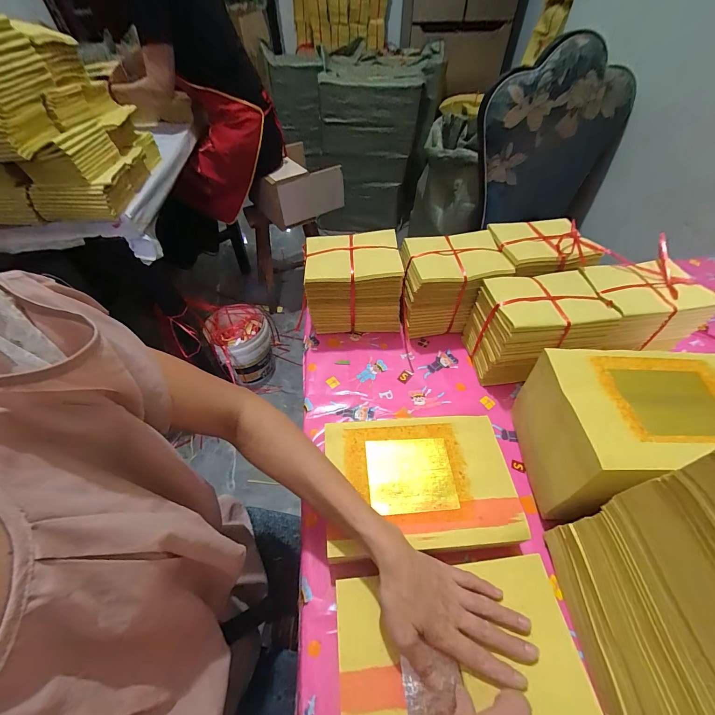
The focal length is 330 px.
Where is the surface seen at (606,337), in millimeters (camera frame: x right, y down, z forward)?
(369, -29, 484)

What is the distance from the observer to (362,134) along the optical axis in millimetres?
1756

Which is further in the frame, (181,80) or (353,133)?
(353,133)

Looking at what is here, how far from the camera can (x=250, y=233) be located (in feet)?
6.01

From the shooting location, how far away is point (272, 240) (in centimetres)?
198.4

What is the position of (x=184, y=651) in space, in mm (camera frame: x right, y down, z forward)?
(-147, 249, 277)

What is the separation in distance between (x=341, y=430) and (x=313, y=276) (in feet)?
0.80

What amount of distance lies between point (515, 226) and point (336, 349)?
0.40m

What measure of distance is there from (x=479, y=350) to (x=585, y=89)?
84.5 centimetres

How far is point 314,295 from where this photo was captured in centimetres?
55.4

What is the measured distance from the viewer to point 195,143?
1206 mm

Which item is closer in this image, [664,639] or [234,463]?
[664,639]

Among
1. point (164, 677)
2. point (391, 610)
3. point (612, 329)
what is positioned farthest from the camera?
point (612, 329)

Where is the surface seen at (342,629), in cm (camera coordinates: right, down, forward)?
(-1.5, 27.7, 33.3)

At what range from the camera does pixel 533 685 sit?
11.94 inches

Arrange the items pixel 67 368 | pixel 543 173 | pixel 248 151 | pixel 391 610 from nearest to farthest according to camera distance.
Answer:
pixel 67 368, pixel 391 610, pixel 543 173, pixel 248 151

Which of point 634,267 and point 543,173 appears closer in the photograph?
point 634,267

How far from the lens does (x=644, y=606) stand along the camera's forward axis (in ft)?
0.90

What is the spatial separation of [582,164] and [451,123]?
0.69 m

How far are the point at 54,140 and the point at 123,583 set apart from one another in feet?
2.85

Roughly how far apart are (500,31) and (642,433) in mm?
2158

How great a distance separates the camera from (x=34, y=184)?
2.312 feet

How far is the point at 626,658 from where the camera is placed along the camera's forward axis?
0.969 ft
